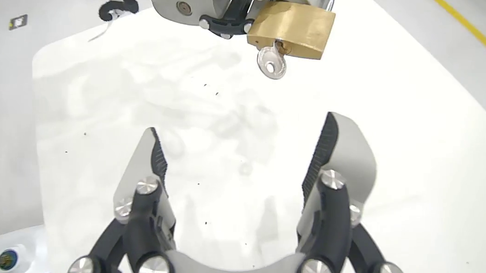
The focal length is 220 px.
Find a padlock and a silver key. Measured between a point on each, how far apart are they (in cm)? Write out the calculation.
Padlock: pixel (293, 29), depth ≈ 12.7 cm
Silver key: pixel (271, 63), depth ≈ 13.2 cm
Offset in the image plane ≈ 2.2 cm
Depth offset = 13.2 − 12.7 = 0.5 cm
Total distance = √(offset in the image plane² + depth offset²) = √(2.2² + 0.5²) = 2.3 cm
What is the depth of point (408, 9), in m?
1.474
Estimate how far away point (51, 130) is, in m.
0.301
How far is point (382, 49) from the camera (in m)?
0.337
